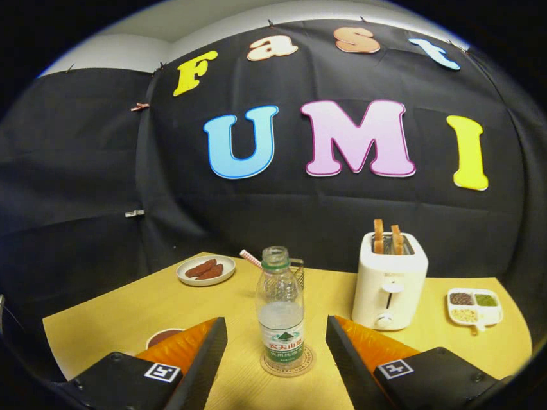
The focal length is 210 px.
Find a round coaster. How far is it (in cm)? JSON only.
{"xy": [286, 373], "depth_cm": 22.0}
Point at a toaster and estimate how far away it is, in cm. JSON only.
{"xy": [391, 273], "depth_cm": 26.3}
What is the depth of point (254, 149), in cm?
67.3
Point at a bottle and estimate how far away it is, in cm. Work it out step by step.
Position in the image: (280, 305)
Endpoints: (256, 307), (303, 307)
Apparent size = 303 - 256 = 47 px
Physical size ≈ 4.7 cm
Depth = focal length × physical size / apparent size = 210 × 4.7 / 47 = 21.0 cm
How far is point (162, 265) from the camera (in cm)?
103.0
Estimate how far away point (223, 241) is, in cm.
84.8
